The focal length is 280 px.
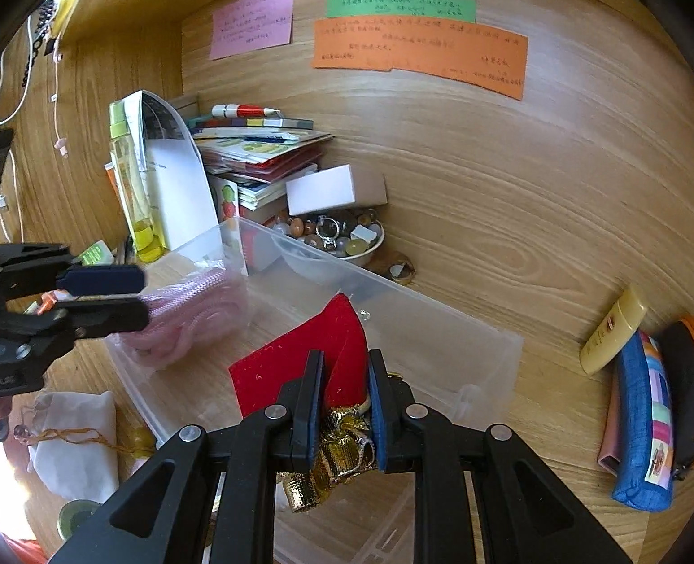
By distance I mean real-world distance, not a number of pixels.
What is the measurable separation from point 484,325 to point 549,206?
5.68 inches

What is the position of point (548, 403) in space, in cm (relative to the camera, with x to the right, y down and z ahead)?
(17.7, 10.4, 17.7)

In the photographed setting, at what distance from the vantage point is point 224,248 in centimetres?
23.7

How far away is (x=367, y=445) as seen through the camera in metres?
0.079

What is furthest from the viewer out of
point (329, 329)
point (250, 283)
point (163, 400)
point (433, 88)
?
point (250, 283)

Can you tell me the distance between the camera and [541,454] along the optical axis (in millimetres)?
143

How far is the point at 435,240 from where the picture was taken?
0.896 feet

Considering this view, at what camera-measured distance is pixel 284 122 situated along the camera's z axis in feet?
0.752

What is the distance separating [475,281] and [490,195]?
0.093 m

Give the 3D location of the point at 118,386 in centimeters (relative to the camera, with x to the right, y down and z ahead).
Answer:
(-19.7, 8.8, 16.5)

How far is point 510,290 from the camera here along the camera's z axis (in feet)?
0.833

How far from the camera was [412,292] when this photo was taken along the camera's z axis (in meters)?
0.168

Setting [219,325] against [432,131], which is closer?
[219,325]

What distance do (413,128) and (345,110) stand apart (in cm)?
7.2

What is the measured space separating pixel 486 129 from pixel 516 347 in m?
0.177

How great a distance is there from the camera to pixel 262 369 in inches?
4.95

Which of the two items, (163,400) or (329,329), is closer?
(329,329)

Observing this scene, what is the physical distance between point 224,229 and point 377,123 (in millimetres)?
175

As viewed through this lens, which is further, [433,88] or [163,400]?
[433,88]

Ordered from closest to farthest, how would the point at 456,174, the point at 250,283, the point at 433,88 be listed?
the point at 433,88 < the point at 456,174 < the point at 250,283

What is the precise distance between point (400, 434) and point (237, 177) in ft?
0.774

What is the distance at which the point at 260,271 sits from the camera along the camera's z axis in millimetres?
267

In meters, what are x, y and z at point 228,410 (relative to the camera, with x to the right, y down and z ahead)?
(-0.085, 0.092, 0.170)
